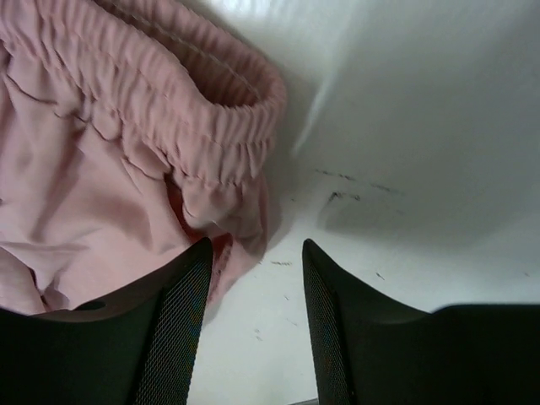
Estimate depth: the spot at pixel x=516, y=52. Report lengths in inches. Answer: That's 3.3 inches.
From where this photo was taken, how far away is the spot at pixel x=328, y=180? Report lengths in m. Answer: It's about 0.137 metres away.
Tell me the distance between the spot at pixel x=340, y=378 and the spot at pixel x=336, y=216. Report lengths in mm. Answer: Best guess: 88 millimetres.
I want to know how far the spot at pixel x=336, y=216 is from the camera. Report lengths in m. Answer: It's about 0.150 metres away.
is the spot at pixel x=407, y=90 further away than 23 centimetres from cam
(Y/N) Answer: N
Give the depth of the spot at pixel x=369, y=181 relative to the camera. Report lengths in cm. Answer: 13.0 centimetres, roughly.
